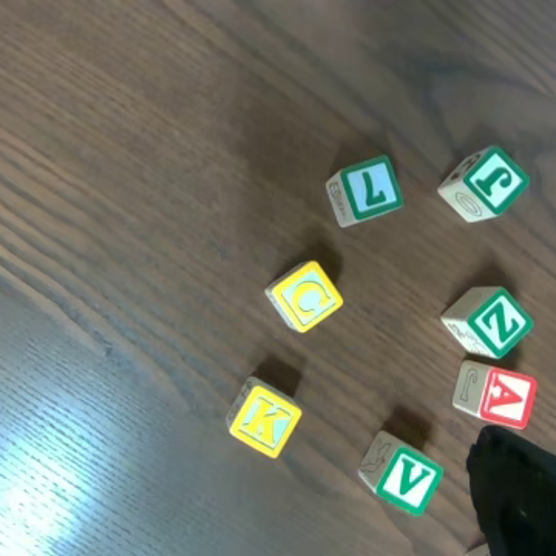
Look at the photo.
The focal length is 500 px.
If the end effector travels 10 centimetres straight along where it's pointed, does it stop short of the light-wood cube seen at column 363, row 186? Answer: Yes
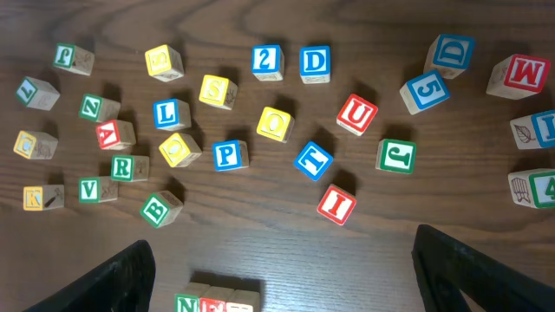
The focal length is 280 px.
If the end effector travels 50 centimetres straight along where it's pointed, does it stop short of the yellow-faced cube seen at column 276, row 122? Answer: No
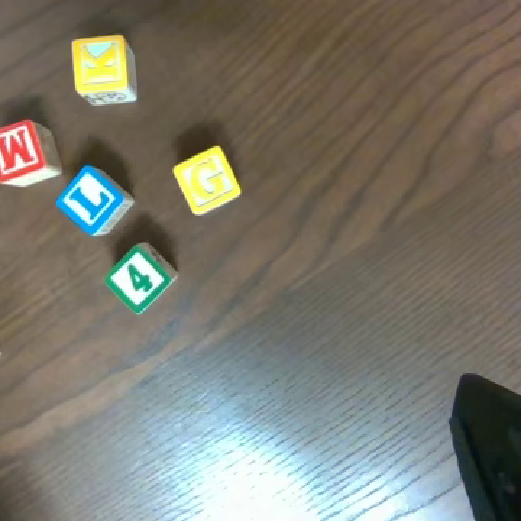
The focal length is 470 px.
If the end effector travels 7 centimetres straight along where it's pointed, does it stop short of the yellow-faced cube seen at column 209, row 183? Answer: Yes
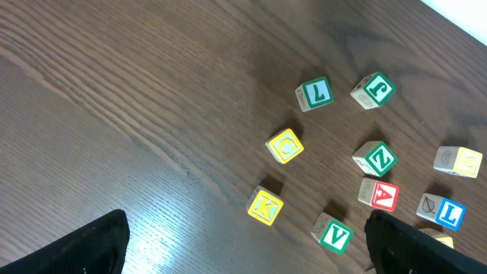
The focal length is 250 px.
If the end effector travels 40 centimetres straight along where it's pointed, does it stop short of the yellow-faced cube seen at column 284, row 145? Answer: No
